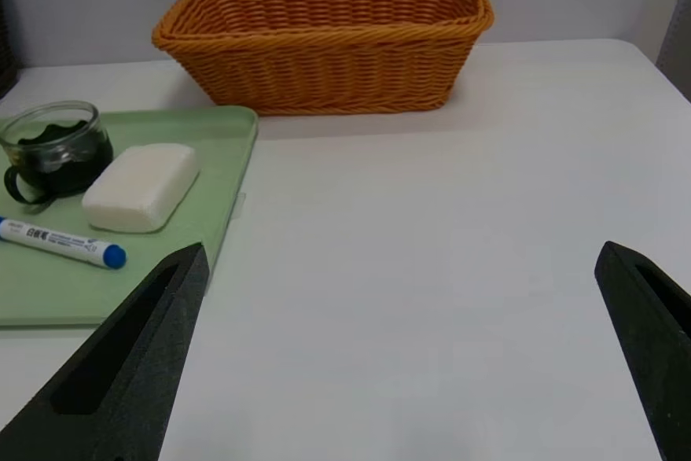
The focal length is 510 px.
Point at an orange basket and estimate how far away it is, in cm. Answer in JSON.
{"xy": [287, 54], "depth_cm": 42.9}
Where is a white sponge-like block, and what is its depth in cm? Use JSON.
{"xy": [137, 192], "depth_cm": 36.7}
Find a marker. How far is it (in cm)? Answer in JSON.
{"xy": [85, 248], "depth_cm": 34.5}
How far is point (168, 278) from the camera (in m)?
0.105
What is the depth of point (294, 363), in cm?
28.8
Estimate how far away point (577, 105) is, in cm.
47.9
